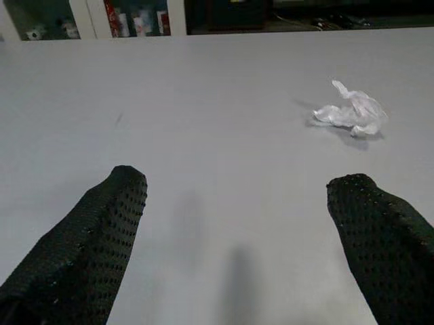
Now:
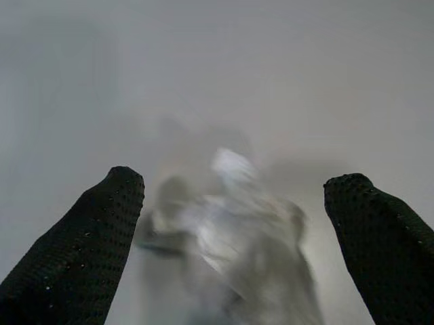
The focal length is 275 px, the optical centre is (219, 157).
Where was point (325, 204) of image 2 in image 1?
on the gripper
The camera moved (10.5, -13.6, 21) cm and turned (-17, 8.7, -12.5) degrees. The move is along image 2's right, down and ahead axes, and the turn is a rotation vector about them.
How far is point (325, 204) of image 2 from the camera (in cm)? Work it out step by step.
In image 1: it moves with the camera, so can't triangulate
Depth by eye ≈ 10.2 cm
